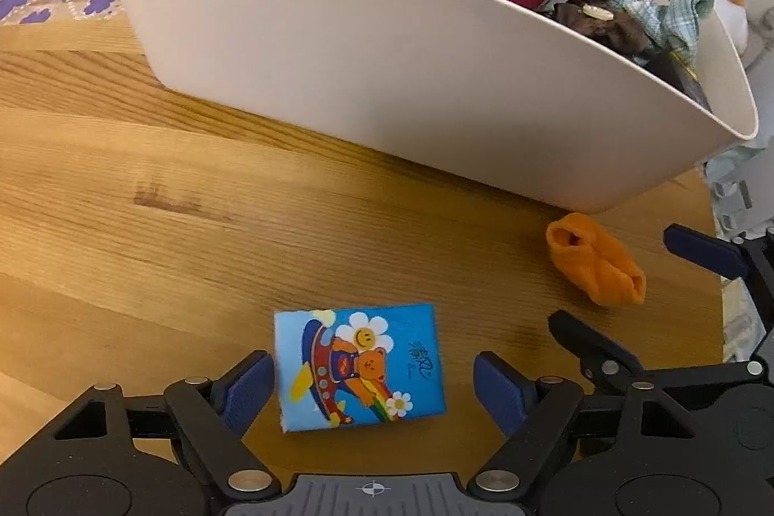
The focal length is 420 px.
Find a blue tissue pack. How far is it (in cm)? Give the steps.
Location: (345, 366)
Endpoints: (353, 308), (363, 423)
Apparent size = √((363 - 353)² + (423 - 308)²) = 115 px
Physical size ≈ 4.2 cm
Depth = focal length · physical size / apparent size = 420 · 4.2 / 115 = 15.3 cm
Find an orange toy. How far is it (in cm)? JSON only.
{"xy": [589, 257], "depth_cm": 18.1}
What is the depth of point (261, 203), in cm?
18.2
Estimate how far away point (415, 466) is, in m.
0.16
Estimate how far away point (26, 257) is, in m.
0.14
